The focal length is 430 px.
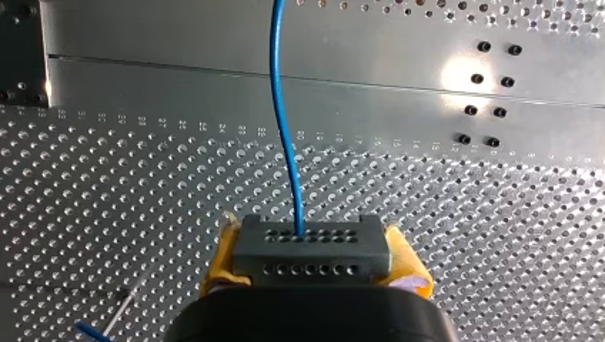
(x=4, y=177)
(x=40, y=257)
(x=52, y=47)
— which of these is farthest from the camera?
(x=40, y=257)

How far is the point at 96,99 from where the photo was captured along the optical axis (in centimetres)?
42.6

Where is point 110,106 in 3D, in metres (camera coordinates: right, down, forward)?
(-0.192, -0.076, 0.428)

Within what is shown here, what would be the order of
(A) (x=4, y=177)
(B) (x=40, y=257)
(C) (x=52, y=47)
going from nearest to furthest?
(C) (x=52, y=47)
(A) (x=4, y=177)
(B) (x=40, y=257)

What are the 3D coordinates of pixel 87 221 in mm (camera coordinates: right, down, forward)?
(-234, 42, 466)

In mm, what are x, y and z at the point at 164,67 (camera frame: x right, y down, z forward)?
(-136, -112, 419)

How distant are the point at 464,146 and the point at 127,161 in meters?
0.35

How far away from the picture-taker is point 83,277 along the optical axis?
487 millimetres

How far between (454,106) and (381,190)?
0.366 ft

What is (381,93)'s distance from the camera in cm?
42.5

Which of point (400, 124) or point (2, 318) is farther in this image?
point (2, 318)

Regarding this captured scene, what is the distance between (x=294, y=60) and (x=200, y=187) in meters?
0.17

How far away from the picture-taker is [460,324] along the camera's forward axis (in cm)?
51.0

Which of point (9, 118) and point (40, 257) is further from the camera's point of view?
point (40, 257)

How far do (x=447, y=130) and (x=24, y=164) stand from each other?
0.44m

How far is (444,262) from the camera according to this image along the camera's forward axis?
0.48 m

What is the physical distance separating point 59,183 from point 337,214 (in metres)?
0.30

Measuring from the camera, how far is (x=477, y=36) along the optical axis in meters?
0.41

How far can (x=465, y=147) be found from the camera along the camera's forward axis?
444 mm

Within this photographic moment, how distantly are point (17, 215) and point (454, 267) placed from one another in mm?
483

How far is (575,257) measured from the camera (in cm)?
48.4

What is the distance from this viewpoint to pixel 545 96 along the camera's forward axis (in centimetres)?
42.8
